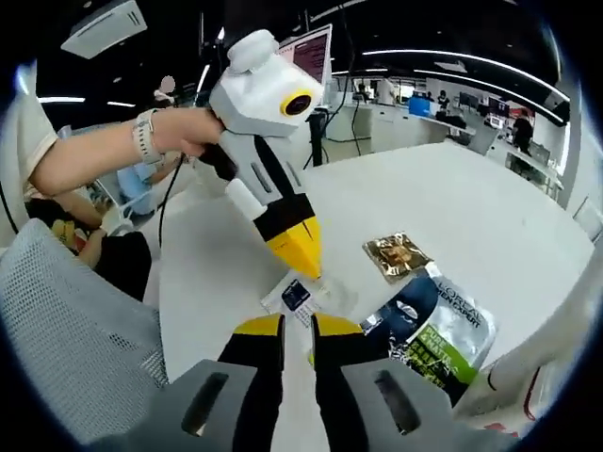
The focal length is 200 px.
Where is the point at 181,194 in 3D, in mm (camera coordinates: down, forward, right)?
(-141, 768, -523)

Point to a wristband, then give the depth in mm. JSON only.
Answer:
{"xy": [145, 137], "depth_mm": 143}

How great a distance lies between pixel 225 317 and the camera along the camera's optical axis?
160mm

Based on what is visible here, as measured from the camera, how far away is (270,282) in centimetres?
19.1

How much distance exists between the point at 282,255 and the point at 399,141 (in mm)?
2685

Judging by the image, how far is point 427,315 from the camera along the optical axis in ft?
0.443

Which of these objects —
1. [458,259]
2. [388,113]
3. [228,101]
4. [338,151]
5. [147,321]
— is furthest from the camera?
[338,151]

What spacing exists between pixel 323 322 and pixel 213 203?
1.020 ft

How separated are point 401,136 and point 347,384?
273.5 centimetres

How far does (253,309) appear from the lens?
167 millimetres

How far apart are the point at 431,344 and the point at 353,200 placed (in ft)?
0.783

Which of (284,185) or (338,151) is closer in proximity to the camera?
(284,185)

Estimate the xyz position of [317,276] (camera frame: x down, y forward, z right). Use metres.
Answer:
(0.039, 0.152, 0.015)

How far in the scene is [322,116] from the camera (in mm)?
477

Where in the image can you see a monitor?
(316, 52)

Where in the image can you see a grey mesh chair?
[66,330]

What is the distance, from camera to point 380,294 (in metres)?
0.167

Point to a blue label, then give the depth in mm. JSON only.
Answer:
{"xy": [294, 296], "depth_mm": 169}

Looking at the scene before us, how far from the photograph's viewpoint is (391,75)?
3636 millimetres

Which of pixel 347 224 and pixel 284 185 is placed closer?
pixel 284 185

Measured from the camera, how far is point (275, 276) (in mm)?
198
